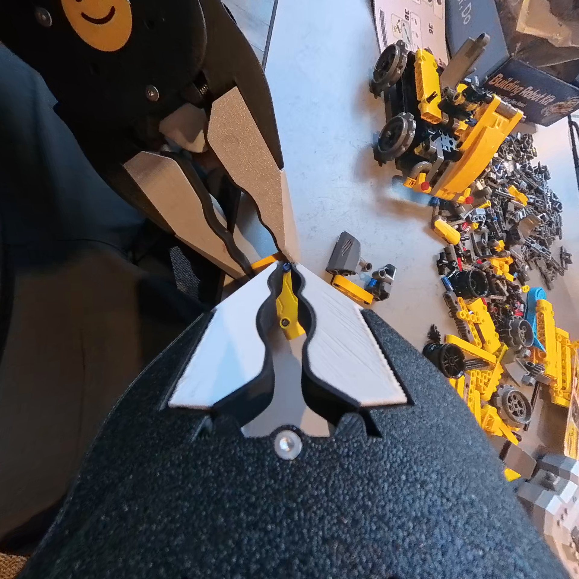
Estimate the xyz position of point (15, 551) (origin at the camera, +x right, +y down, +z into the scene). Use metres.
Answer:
(-0.230, 0.220, 0.204)

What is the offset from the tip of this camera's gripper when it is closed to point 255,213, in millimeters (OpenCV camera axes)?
(-25, -43, 31)

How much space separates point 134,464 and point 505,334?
13.68 inches

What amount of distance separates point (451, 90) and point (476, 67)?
0.458 ft

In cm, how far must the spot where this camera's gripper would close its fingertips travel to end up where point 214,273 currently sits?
6.8

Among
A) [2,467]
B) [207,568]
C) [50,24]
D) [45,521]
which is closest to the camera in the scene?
[207,568]

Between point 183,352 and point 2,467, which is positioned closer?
point 183,352

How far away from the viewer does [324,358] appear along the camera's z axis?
0.076 meters

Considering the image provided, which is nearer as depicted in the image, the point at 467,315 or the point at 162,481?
the point at 162,481

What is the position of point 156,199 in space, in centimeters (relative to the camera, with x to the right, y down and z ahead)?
(-7.2, -4.8, 13.0)

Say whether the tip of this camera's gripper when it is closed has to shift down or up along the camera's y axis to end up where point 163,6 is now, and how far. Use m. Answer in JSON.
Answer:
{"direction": "up", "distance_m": 0.097}

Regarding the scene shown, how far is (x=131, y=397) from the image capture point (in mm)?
65

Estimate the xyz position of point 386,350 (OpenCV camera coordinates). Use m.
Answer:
(0.032, 0.020, 0.079)

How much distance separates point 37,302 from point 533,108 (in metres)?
0.649

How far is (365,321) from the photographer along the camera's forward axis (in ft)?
0.300

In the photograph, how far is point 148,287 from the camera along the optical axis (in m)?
0.259

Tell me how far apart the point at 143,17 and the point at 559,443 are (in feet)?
1.659

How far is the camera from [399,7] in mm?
294

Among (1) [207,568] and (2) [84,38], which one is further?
(2) [84,38]

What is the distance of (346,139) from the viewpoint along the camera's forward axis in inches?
9.17

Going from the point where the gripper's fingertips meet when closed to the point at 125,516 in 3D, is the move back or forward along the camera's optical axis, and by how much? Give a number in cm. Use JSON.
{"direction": "back", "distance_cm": 11.1}

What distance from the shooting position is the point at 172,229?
0.456 ft

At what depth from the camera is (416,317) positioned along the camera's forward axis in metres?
0.231

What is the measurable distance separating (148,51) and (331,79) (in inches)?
7.89

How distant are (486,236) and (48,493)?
488 mm

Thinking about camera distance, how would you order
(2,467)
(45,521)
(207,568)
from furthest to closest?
1. (45,521)
2. (2,467)
3. (207,568)

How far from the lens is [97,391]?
210 millimetres
